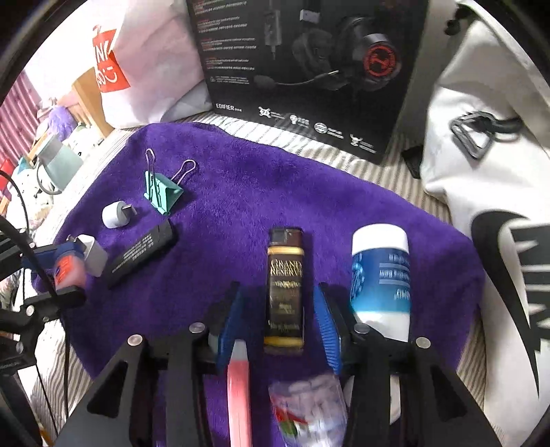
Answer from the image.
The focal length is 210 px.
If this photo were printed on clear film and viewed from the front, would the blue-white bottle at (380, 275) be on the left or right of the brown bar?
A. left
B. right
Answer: B.
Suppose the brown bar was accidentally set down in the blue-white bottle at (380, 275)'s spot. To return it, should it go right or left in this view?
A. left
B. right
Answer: A.
